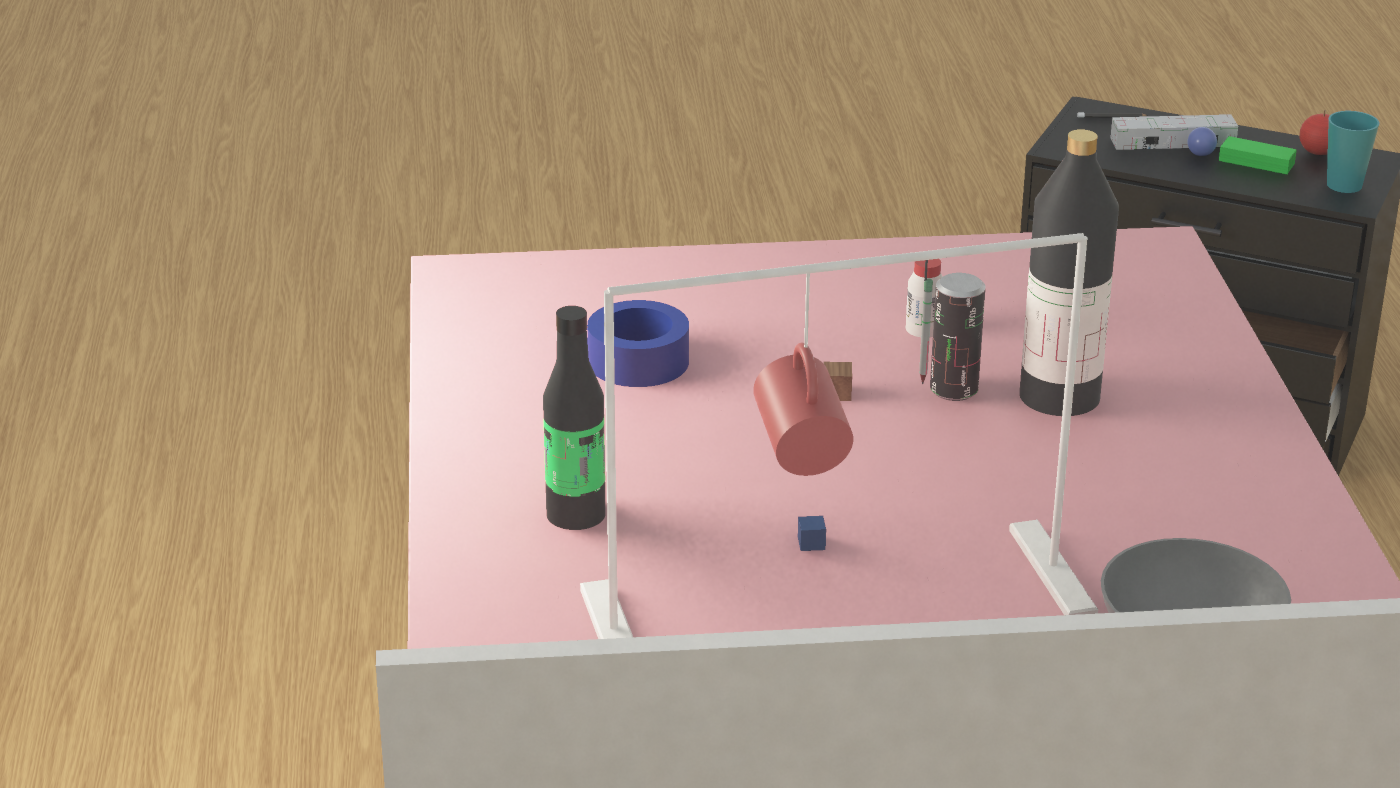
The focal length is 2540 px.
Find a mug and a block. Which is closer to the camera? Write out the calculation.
Mug: pixel (803, 414), depth ~ 226.2 cm
Block: pixel (841, 378), depth ~ 274.7 cm
Compare the depths: 226.2 < 274.7
Closer to the camera: mug
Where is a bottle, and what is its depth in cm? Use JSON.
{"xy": [1053, 277], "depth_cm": 265.8}
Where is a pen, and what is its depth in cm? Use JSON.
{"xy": [925, 328], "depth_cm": 229.2}
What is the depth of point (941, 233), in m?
4.914
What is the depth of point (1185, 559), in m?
2.421
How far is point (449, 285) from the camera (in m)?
2.988
